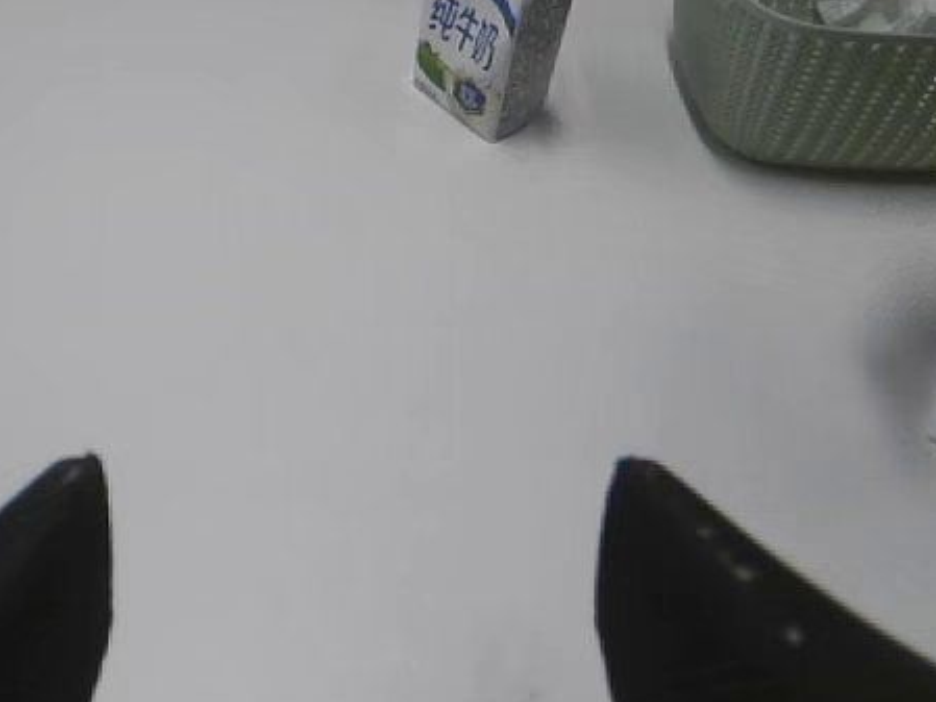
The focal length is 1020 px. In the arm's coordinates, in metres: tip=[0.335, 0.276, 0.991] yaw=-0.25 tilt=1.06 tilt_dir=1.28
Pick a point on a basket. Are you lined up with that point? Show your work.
Basket: pixel (795, 90)
Spot straight below the gripper: below the picture
Error right in the picture ≈ 0.221 m
Error up in the picture ≈ 0.314 m
Picture right, in the arm's axes = (cos(yaw), sin(yaw)) = (cos(-0.25), sin(-0.25)) = (0.969, -0.247)
Picture up, in the arm's axes = (-sin(yaw), cos(yaw)) = (0.247, 0.969)
Move = error right · picture right + error up · picture up = 0.221 · (0.969, -0.247) + 0.314 · (0.247, 0.969) = (0.292, 0.250) m
New position = tip + move = (0.335, 0.276) + (0.292, 0.250) = (0.627, 0.526) m
Distance to move = √(0.292² + 0.250²) = 0.384 m
Lined up (within 0.02 m)? 0.384 ≥ 0.02, so no
